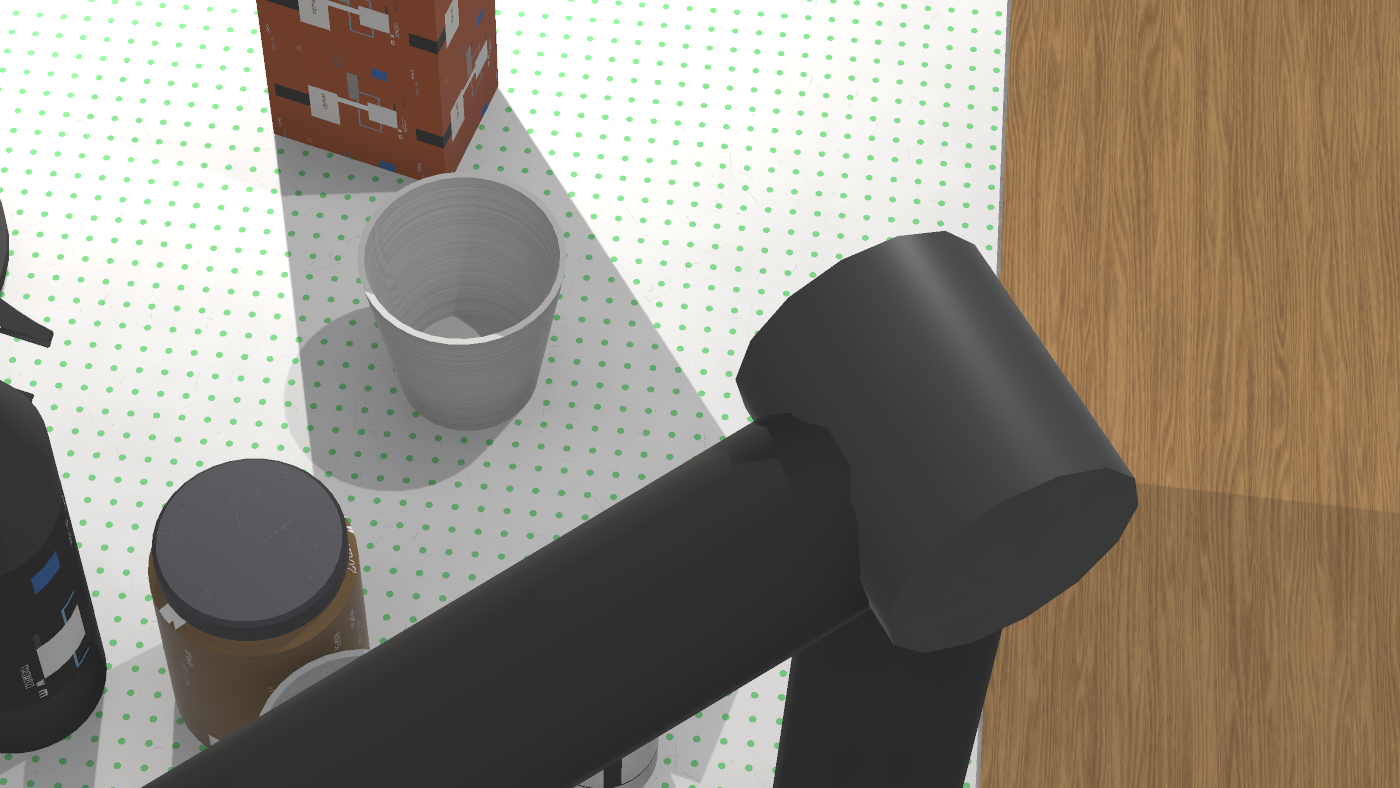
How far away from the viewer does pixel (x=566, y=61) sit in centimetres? 170
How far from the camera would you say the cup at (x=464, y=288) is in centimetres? 160
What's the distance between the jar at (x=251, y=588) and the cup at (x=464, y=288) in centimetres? 25
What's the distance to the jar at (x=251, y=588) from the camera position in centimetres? 139
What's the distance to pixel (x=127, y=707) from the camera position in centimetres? 150
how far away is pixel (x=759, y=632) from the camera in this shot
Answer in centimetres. 80
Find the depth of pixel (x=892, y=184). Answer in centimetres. 166
